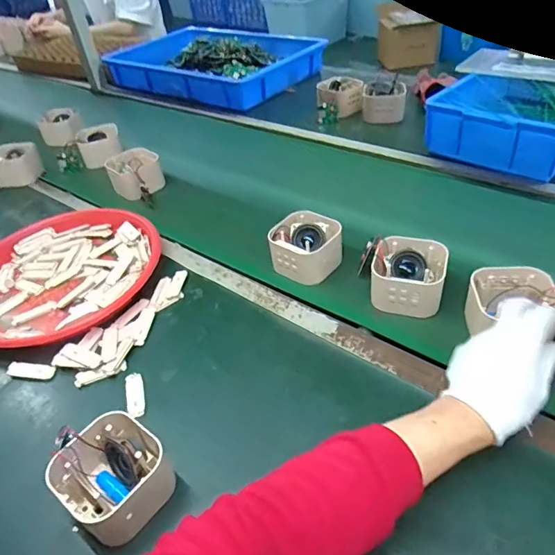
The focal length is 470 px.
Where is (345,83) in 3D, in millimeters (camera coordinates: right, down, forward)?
(155, -445, 1075)

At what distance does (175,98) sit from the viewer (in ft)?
4.123

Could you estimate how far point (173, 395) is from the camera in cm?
53.3

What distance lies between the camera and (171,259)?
2.285 ft

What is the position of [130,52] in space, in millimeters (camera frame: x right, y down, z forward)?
(-446, -684, 1423)

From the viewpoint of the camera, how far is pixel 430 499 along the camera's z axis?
41.3 cm

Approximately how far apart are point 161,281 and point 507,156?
23.92 inches

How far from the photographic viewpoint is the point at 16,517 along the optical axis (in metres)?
0.475

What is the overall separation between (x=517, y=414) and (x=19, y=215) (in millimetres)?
872

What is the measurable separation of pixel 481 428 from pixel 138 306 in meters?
0.450

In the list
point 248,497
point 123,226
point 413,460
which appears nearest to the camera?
point 248,497

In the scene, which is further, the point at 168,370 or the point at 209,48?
the point at 209,48

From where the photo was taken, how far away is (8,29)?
6.528 feet

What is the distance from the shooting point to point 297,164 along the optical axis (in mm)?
1346

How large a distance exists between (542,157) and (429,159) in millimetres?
195

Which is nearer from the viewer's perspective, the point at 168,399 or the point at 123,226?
the point at 168,399

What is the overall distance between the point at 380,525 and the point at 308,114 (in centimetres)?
115.2

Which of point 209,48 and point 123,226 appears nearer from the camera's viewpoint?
point 123,226

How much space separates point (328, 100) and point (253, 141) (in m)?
0.338

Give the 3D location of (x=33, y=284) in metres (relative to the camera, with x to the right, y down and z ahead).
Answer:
(-0.369, 0.011, 0.709)

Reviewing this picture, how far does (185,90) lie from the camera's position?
4.107 feet

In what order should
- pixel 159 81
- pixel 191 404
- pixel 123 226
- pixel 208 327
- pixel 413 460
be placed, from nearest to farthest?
pixel 413 460 → pixel 191 404 → pixel 208 327 → pixel 123 226 → pixel 159 81

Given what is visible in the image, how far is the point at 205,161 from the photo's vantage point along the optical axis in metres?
1.324
